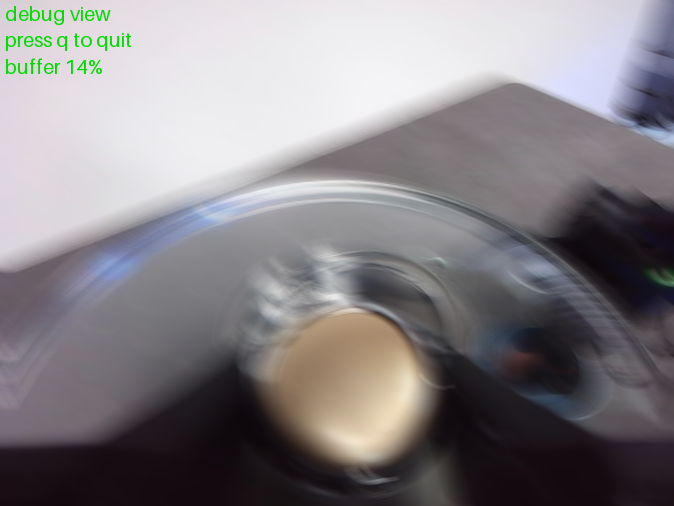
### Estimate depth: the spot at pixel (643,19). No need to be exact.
~1.39 m

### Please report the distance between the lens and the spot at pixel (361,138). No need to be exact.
~0.99 m

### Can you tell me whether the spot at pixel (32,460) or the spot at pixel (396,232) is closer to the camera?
The spot at pixel (32,460)

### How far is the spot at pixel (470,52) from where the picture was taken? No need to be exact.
~1.06 m

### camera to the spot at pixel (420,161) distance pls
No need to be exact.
~0.91 m

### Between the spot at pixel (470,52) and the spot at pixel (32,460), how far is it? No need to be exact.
~1.15 m

